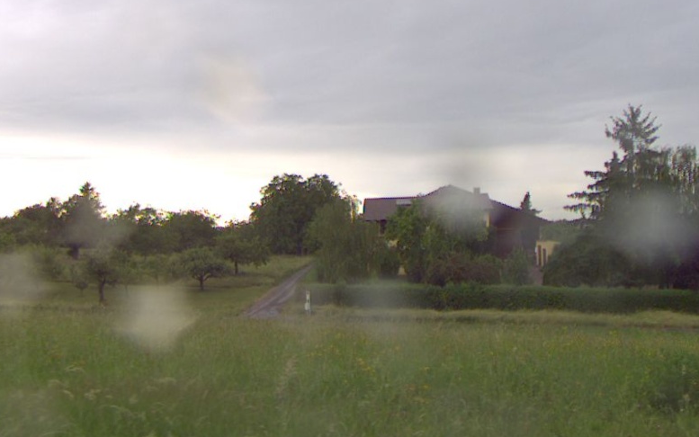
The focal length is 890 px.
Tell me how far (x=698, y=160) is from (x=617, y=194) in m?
9.77

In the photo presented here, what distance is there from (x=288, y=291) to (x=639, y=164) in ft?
96.3

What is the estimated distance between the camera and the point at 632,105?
6780 cm

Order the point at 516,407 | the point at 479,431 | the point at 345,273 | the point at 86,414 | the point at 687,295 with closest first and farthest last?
the point at 86,414
the point at 479,431
the point at 516,407
the point at 687,295
the point at 345,273

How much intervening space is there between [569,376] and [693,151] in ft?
229

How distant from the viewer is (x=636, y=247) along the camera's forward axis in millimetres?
64907

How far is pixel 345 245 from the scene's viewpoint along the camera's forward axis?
70.3 metres

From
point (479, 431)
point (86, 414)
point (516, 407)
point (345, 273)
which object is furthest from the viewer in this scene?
point (345, 273)

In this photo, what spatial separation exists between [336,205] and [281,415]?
210 ft

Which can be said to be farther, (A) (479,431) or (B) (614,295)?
(B) (614,295)

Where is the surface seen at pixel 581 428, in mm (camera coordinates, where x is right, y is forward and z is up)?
(1640, 6522, -1457)

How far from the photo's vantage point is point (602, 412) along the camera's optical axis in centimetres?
752

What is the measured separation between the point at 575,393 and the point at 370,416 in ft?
8.85

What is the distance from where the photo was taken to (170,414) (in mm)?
5451

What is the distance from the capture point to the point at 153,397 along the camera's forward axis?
18.1 feet

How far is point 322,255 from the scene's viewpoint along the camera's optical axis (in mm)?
71799

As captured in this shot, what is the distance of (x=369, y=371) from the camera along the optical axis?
28.3 ft

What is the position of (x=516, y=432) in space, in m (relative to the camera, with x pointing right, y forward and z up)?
(1.19, 6.56, -1.50)

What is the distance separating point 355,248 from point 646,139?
81.3 ft

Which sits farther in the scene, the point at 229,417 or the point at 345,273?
the point at 345,273

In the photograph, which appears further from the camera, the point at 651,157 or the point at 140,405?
the point at 651,157

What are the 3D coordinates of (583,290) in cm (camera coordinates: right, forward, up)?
(1590, 6338, -491)

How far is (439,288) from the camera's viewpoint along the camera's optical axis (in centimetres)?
6480
